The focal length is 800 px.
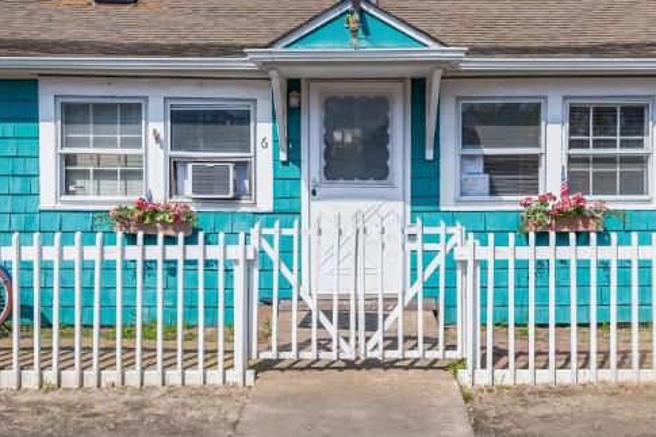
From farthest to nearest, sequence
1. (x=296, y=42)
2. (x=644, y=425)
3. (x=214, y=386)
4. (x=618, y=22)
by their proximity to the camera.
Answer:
(x=618, y=22)
(x=296, y=42)
(x=214, y=386)
(x=644, y=425)

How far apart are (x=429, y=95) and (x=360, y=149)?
917mm

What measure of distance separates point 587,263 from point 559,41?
2425mm

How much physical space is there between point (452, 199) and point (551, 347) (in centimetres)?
285

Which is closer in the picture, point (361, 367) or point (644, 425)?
point (644, 425)

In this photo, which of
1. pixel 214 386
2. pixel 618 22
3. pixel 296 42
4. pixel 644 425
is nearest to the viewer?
pixel 644 425

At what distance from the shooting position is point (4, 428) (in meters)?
4.89

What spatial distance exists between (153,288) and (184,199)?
0.95 meters

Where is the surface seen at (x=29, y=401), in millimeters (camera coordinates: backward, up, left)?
(-5433, -1205, 1971)

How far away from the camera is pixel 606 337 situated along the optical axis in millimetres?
7180

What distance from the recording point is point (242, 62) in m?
7.82

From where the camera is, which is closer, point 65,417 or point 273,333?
point 65,417

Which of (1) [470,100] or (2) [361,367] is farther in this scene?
(1) [470,100]

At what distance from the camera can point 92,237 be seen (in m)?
8.18

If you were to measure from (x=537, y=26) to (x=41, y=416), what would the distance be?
22.0ft

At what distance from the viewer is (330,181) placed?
8.24 metres

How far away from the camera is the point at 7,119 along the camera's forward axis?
8233 mm

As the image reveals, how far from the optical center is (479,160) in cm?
815

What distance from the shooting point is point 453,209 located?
8.07 metres

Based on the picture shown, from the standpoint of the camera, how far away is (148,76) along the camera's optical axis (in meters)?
8.11

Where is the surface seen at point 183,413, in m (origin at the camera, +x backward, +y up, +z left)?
(-5.11, -1.22, 0.90)

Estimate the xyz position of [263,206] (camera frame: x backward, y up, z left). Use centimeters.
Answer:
(-820, 13, 65)

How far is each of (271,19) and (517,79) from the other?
3.19 meters
